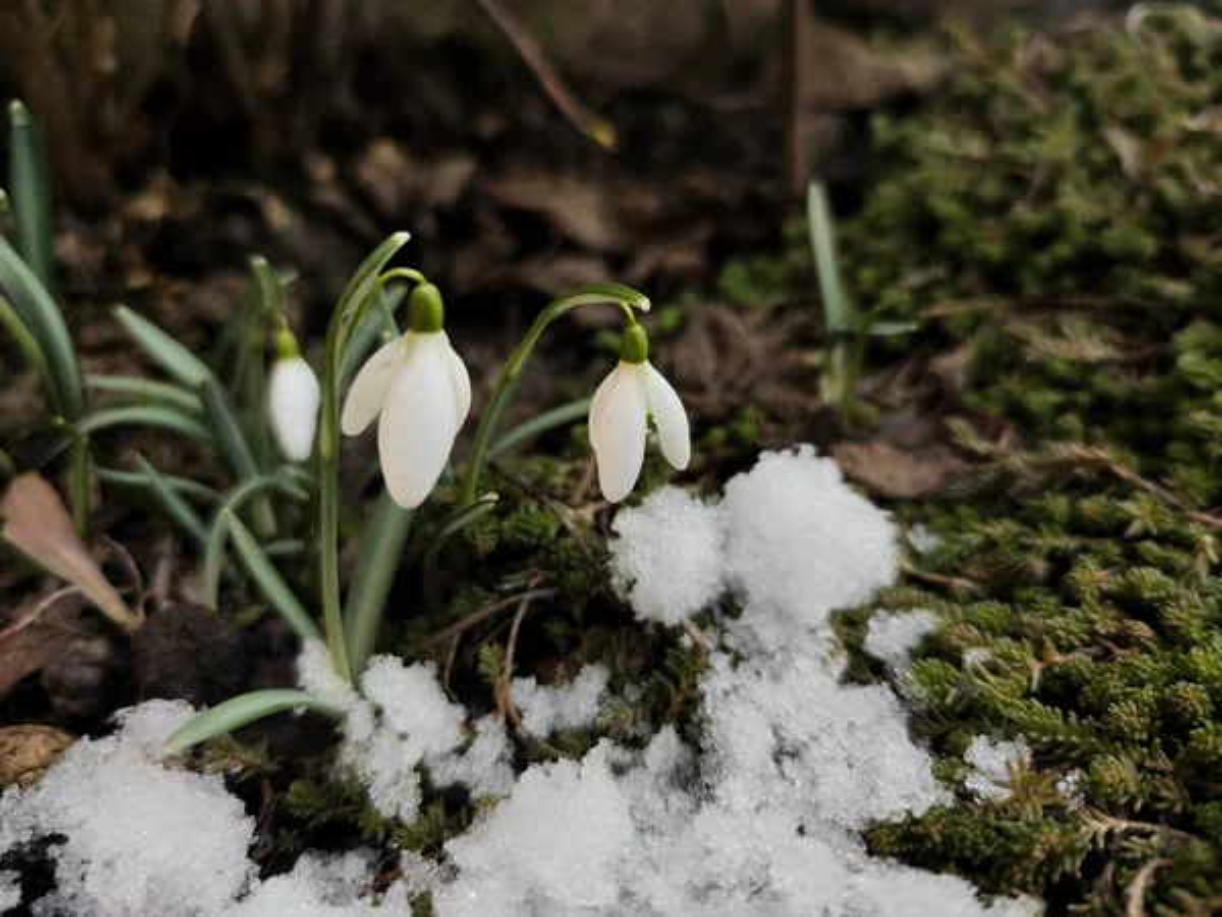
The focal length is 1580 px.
How wide should I open the fingers to get around the snowdrop flower seen at (412, 400), in centimeters?
Answer: 1.4
Work out how long the snowdrop flower seen at (412, 400) is. In centimeters, please.
Answer: 2.7
At what distance from the camera does the flower stem seen at (520, 363) appear, in centimeters?
Answer: 21.1
Give me the depth of the snowdrop flower seen at (412, 400). In centimeters, please.
Answer: 18.8
